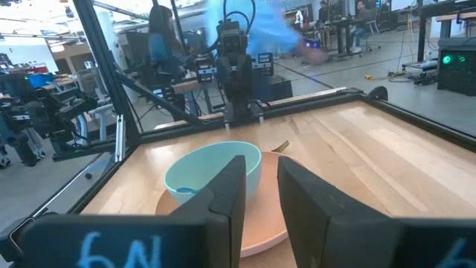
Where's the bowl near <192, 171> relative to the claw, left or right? My answer: left.
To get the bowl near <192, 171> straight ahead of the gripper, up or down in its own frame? It's down.
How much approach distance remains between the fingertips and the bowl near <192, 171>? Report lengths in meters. Roughly 0.254 m ahead of the tips.
